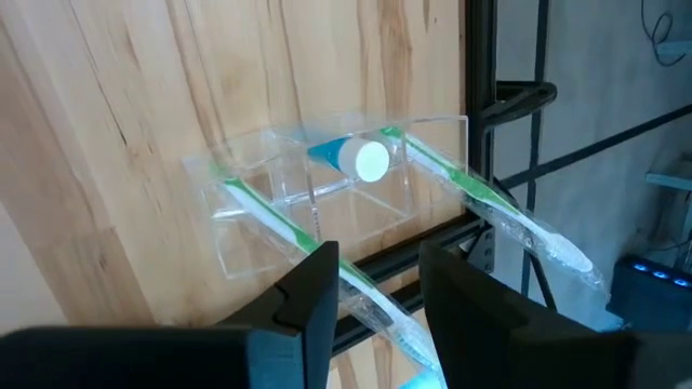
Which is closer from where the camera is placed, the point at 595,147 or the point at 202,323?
the point at 202,323

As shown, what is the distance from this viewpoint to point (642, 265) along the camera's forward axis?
8.620 feet

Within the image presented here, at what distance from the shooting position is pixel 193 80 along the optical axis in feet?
0.73

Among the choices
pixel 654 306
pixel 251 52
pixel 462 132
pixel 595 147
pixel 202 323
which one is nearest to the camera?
pixel 251 52

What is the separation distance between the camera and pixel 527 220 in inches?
9.24

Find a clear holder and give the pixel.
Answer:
(323, 205)

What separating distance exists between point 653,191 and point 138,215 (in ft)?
11.57

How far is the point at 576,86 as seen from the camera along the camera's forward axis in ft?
6.12

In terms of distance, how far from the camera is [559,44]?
170.6cm

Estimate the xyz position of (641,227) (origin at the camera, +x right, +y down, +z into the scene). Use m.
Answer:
(2.340, 0.246, 2.757)

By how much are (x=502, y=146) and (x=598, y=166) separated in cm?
98.7

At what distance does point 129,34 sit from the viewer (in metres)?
0.20

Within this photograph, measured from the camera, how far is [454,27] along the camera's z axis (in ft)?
1.04

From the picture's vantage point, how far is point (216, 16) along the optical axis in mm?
221

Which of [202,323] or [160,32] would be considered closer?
[160,32]

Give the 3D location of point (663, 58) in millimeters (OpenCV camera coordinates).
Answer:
(2022, -877, 2226)

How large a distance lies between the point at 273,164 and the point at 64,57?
134mm

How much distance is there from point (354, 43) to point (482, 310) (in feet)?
0.82
